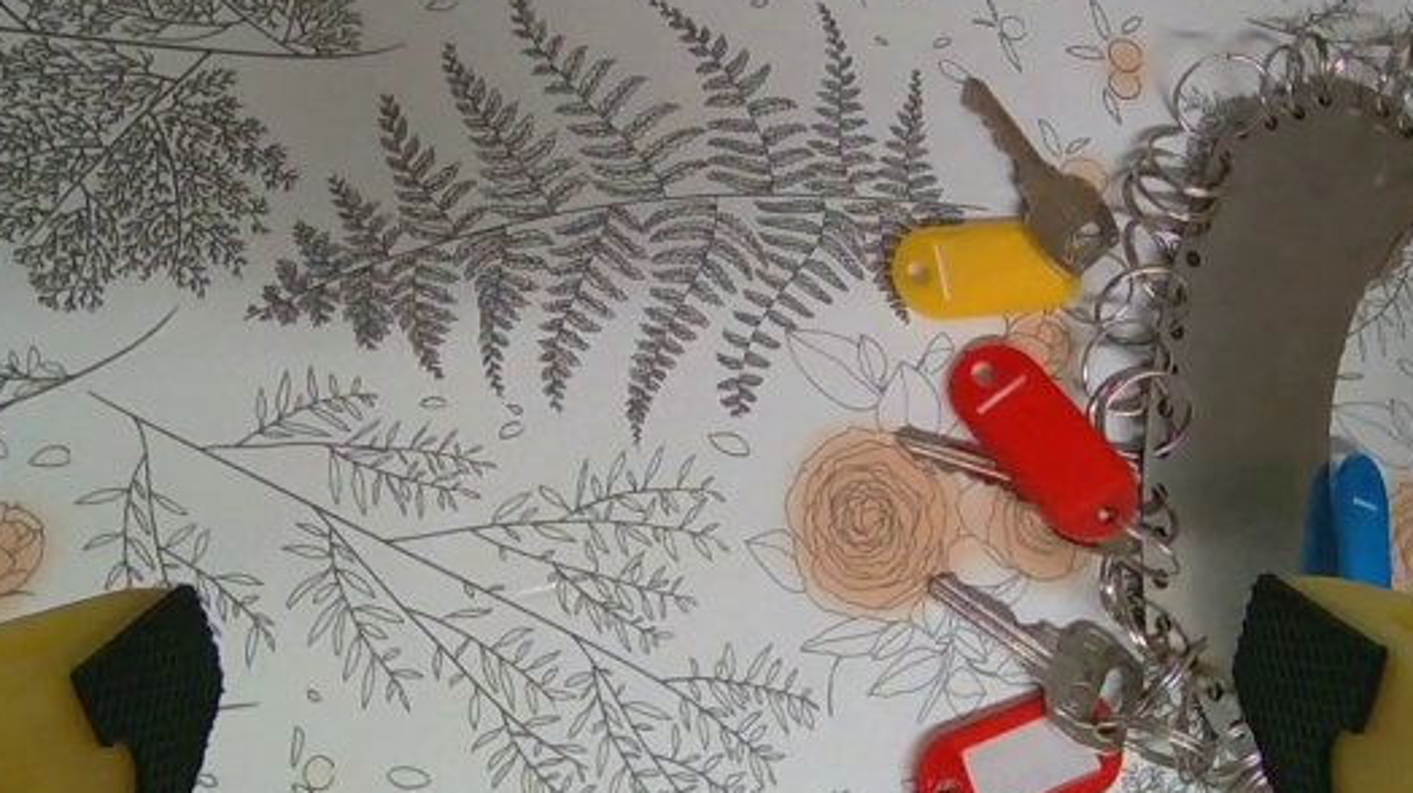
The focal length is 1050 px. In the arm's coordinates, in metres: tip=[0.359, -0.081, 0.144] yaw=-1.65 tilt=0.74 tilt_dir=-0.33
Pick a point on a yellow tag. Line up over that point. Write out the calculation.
Yellow tag: at (969, 271)
Spot straight below the gripper: (580, 575)
Offset right in the image ≈ 0.086 m
Offset up in the image ≈ 0.065 m
Image right, in the arm's axes = (cos(yaw), sin(yaw)) = (cos(-1.65), sin(-1.65)) = (-0.079, -0.997)
Image up, in the arm's axes = (-sin(yaw), cos(yaw)) = (0.997, -0.079)
Move = offset right × image right + offset up × image up = 0.086 × (-0.079, -0.997) + 0.065 × (0.997, -0.079) = (0.058, -0.091) m
Target = tip + move = (0.359, -0.081) + (0.058, -0.091) = (0.417, -0.172) m
Length of the move = √(0.058² + (-0.091)²) = 0.108 m
Lined up before the move (within 0.02 m)? 0.108 ≥ 0.02, so no
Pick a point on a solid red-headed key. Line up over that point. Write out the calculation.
Solid red-headed key: at (1063, 467)
Spot straight below the gripper: (580, 575)
Offset right in the image ≈ 0.104 m
Offset up in the image ≈ 0.020 m
Image right, in the arm's axes = (cos(yaw), sin(yaw)) = (cos(-1.65), sin(-1.65)) = (-0.079, -0.997)
Image up, in the arm's axes = (-sin(yaw), cos(yaw)) = (0.997, -0.079)
Move = offset right × image right + offset up × image up = 0.104 × (-0.079, -0.997) + 0.020 × (0.997, -0.079) = (0.012, -0.105) m
Target = tip + move = (0.359, -0.081) + (0.012, -0.105) = (0.371, -0.186) m
Length of the move = √(0.012² + (-0.105)²) = 0.106 m
Lined up before the move (within 0.02 m)? 0.106 ≥ 0.02, so no
